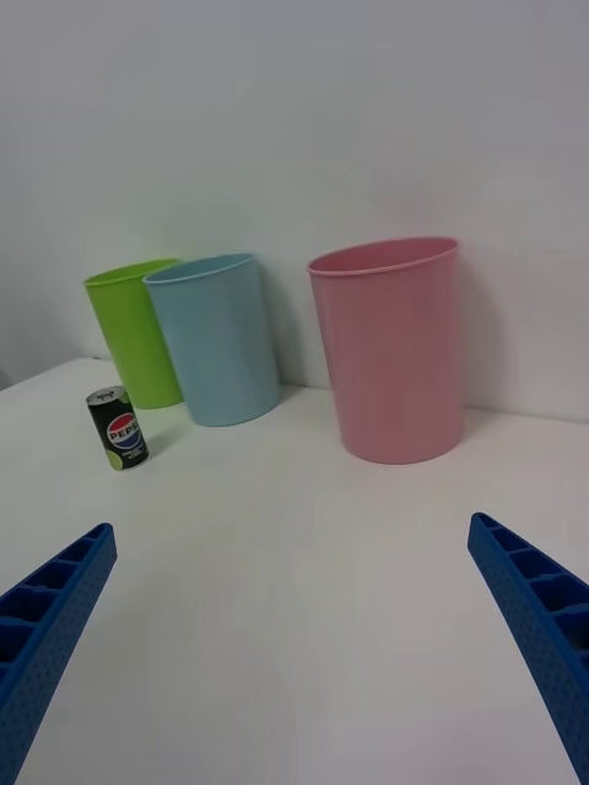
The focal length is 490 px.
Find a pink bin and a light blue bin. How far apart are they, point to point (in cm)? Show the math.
Pink bin: pixel (389, 331), depth: about 44.3 cm
Light blue bin: pixel (215, 328), depth: about 61.7 cm
Difference in the image plane: about 18.8 cm
Depth difference = 61.7 - 44.3 = 17.4 cm
Distance = sqrt(difference in the image plane^2 + depth difference^2) = sqrt(18.8^2 + 17.4^2) = 25.6 cm
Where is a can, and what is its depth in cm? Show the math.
Position in the image: (122, 437)
Edges: (103, 389), (133, 465)
Size in pixels = sqrt((133 - 103)^2 + (465 - 389)^2) = 82 px
Actual size: about 10.5 cm
Distance = focal length * actual size / size in pixels = 490 * 10.5 / 82 = 62.7 cm
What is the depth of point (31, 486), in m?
0.638
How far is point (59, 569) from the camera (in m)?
0.132
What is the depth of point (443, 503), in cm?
44.7
